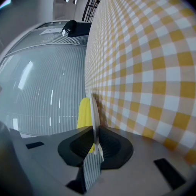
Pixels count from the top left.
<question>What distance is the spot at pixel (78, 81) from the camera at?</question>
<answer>The spot at pixel (78, 81) is at a depth of 51.1 cm.</answer>
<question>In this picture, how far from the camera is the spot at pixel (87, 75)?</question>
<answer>In this image, the depth of the spot at pixel (87, 75) is roughly 32.5 cm.</answer>
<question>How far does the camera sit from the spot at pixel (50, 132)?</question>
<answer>The image puts the spot at pixel (50, 132) at a depth of 32.3 cm.</answer>
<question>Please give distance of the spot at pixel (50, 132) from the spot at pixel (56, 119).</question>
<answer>distance from the spot at pixel (50, 132) to the spot at pixel (56, 119) is roughly 11.4 cm</answer>
